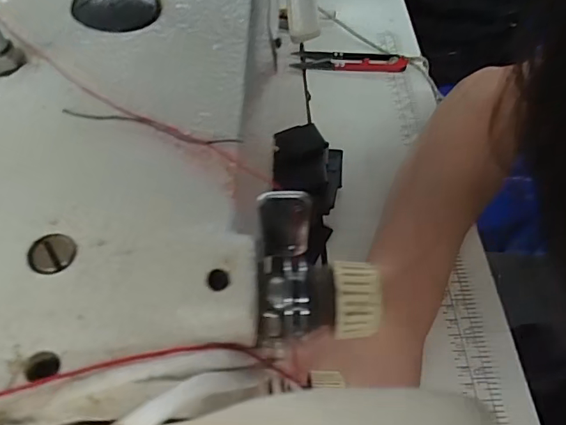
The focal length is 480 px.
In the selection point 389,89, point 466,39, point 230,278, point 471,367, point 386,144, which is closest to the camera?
point 230,278

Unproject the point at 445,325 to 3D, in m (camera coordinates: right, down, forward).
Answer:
(0.104, 0.072, 0.308)

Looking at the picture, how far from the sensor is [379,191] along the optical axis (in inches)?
14.30

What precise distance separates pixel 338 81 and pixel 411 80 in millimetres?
68

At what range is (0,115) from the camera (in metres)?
0.095

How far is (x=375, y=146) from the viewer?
0.387m

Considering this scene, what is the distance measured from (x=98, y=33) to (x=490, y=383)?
28.6 cm

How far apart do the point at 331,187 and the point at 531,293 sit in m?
0.401

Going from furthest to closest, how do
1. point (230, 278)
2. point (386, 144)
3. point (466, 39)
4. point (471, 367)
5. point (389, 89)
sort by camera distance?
point (466, 39)
point (389, 89)
point (386, 144)
point (471, 367)
point (230, 278)

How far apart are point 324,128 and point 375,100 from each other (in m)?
0.061

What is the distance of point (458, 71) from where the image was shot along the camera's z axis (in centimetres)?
78.5

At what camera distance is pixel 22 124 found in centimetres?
9.4

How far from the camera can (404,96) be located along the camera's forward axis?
1.389 feet

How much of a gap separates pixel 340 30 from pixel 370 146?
138 mm

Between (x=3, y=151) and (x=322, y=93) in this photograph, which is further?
(x=322, y=93)

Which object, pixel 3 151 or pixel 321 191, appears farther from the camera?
pixel 321 191

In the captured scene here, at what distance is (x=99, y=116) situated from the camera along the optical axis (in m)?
0.095

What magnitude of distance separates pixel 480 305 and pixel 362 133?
0.162 meters

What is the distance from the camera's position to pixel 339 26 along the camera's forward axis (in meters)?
0.452

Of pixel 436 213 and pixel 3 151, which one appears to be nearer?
pixel 3 151

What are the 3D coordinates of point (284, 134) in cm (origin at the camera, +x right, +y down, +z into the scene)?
(0.1, -6.2, 38.0)

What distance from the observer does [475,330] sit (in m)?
0.311

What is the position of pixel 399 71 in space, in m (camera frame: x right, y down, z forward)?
(0.107, -0.129, 0.437)
